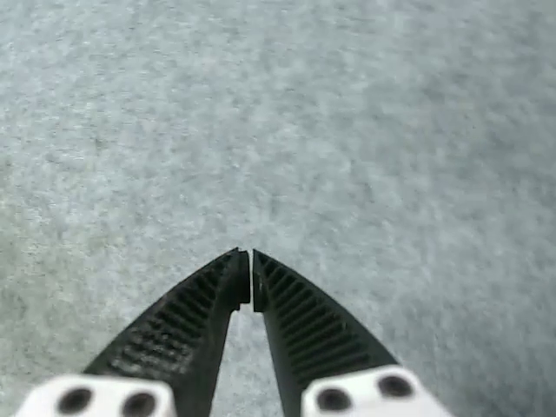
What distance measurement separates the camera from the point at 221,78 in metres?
0.254

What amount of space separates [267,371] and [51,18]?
28.4 cm

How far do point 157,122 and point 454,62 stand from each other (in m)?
0.187

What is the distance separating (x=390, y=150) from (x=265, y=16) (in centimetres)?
11.4

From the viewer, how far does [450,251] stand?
0.779 ft

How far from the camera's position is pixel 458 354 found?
24.0cm

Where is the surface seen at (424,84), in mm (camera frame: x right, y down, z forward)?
(88, -69, 231)

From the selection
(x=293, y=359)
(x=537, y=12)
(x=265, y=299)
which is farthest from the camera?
(x=537, y=12)

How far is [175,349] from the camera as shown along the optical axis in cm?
8.9

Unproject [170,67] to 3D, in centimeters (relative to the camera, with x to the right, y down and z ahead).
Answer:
(-6.7, -9.0, 26.0)

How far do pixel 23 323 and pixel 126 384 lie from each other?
10.42 inches

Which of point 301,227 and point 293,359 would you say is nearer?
point 293,359

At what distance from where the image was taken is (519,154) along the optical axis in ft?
0.747

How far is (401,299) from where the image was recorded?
0.243m

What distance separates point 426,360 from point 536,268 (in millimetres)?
84

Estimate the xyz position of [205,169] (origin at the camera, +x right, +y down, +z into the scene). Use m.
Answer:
(-0.044, -0.022, 0.258)

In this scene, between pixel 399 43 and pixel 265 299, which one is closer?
pixel 265 299

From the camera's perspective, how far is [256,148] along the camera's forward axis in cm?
25.2

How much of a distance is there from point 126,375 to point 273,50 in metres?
0.214

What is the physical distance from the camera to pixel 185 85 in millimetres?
259

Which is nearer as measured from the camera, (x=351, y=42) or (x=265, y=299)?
(x=265, y=299)

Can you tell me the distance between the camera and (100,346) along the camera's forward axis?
278 mm

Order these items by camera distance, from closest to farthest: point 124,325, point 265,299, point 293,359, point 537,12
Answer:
point 293,359 < point 265,299 < point 537,12 < point 124,325
